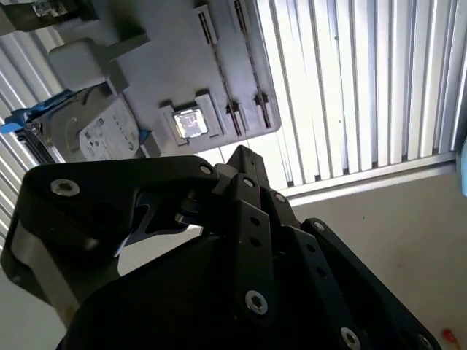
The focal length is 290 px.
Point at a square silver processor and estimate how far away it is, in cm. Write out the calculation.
Pixel: (192, 127)
Opposite edges: (185, 109), (195, 137)
Size in the image = sqrt((195 - 185)**2 + (137 - 109)**2) = 30 px
True size ~ 3.6 cm
Distance = focal length * true size / size in the image = 290 * 3.6 / 30 = 34.8 cm
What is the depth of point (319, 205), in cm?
44.9
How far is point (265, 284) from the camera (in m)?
0.069
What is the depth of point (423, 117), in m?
0.363
